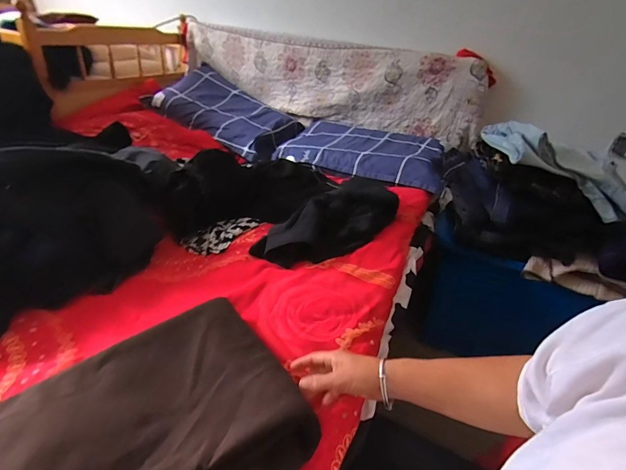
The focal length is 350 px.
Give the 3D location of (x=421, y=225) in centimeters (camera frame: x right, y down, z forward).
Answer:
(30.8, -2.6, 98.8)

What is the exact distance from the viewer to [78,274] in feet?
2.403

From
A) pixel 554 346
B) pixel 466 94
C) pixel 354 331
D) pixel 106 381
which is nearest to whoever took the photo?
pixel 554 346

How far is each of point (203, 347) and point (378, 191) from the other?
587mm

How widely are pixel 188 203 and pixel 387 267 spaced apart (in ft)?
1.726

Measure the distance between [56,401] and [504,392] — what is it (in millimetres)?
550

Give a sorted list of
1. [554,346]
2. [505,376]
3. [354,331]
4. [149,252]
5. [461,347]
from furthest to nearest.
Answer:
[461,347]
[149,252]
[354,331]
[505,376]
[554,346]

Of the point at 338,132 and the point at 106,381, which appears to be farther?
the point at 338,132

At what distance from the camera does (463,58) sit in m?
1.166

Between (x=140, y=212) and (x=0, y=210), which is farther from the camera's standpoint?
(x=140, y=212)

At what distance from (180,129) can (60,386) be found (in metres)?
1.144

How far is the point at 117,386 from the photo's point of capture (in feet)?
1.550

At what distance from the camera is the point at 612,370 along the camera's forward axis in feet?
0.742

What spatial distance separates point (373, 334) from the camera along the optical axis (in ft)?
2.061

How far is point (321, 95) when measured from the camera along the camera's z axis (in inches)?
58.10

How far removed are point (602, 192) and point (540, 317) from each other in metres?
0.372

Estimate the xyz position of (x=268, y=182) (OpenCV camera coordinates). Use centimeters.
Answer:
(-13.0, -15.8, 106.9)

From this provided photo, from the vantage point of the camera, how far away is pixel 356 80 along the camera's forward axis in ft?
4.562

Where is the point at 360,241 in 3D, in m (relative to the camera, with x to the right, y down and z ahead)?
(0.114, 0.014, 0.831)

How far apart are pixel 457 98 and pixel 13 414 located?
1.384m

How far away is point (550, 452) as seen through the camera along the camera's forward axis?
24.5 cm

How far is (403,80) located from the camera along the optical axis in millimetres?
1298

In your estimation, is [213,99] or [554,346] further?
[213,99]
